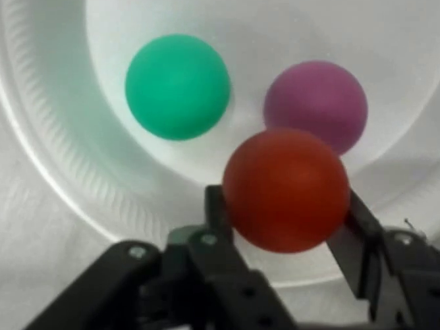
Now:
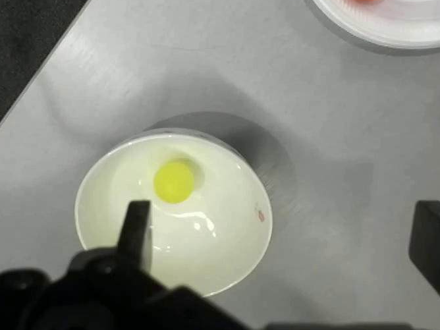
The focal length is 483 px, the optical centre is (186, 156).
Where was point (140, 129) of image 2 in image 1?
out of view
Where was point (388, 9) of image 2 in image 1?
hidden
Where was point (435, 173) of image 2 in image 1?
out of view
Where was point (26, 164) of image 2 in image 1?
out of view
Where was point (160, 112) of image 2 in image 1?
out of view
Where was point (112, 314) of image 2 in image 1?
on the gripper
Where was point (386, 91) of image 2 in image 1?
out of view
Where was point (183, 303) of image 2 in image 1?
on the gripper
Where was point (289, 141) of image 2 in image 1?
out of view
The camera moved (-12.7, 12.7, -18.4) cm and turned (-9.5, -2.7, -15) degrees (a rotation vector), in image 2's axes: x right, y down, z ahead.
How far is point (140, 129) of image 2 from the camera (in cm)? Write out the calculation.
Same point in image 1: out of view, so can't triangulate
Depth by eye ≈ 47.4 cm
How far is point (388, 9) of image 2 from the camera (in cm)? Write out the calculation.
Same point in image 1: hidden, so can't triangulate
Depth by eye ≈ 39.9 cm
